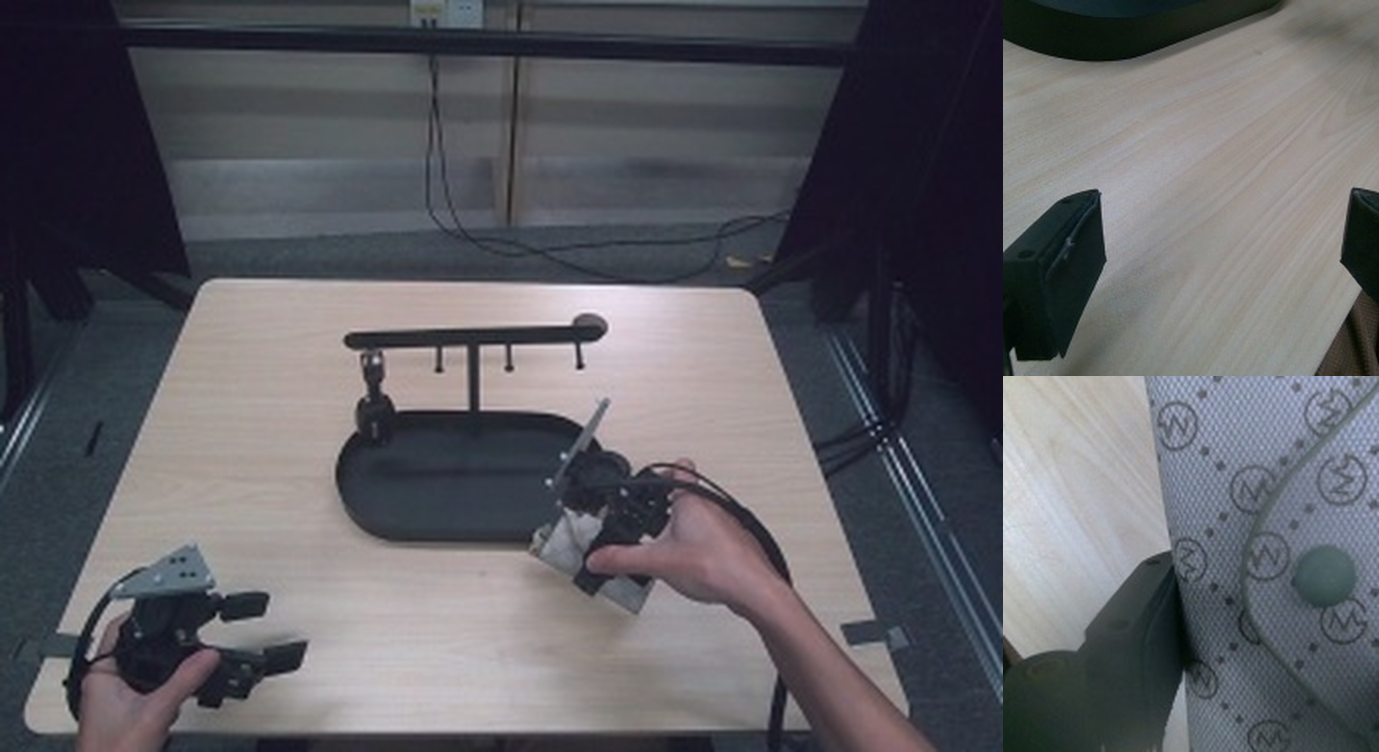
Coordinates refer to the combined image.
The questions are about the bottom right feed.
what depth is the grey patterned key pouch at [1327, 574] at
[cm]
7.0 cm
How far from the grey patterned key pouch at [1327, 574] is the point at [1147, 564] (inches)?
1.6 in
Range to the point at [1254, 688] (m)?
0.081 m
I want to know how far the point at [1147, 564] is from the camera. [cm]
9.6 cm
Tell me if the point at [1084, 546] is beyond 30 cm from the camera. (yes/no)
no
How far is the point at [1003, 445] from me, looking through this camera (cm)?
18.8 cm
